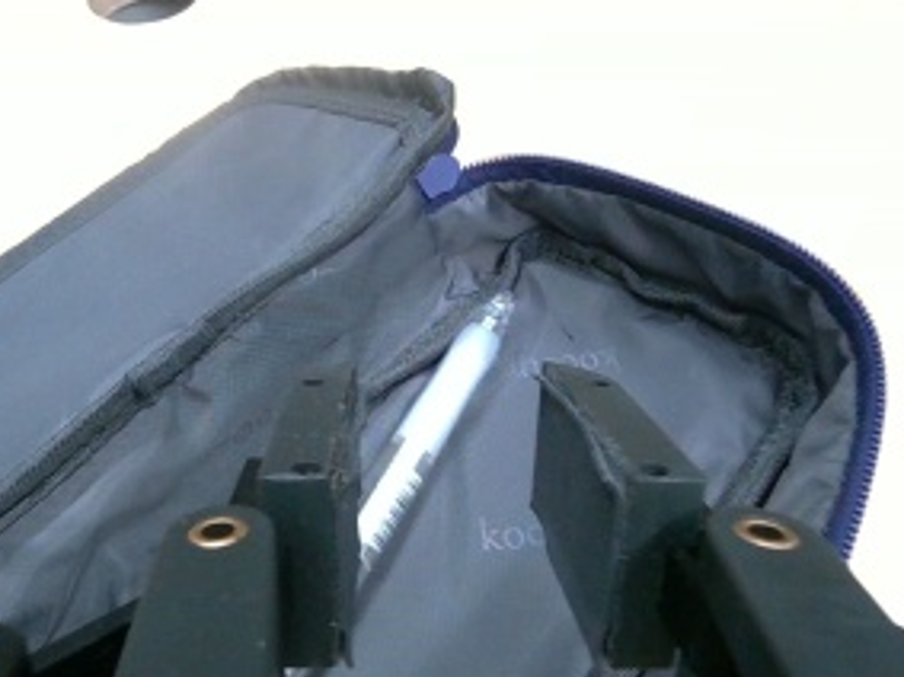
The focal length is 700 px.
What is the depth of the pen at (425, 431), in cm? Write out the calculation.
Actual span ≈ 1.3 cm
Opposite edges: (402, 418), (447, 443)
Apparent span = sqrt((447 - 402)^2 + (443 - 418)^2) = 51 px
Depth = focal length * actual span / apparent span = 700 * 1.3 / 51 = 17.8 cm
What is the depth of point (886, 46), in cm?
27.7
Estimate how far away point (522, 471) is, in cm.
17.8
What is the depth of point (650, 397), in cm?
18.1
